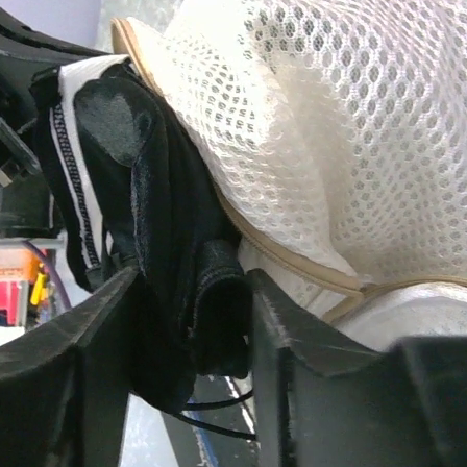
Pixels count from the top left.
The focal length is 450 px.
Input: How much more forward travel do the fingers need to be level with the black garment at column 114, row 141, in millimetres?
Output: Estimated 32 millimetres.
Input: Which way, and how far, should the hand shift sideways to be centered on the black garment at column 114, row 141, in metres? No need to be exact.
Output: Just about 0.03 metres to the left.
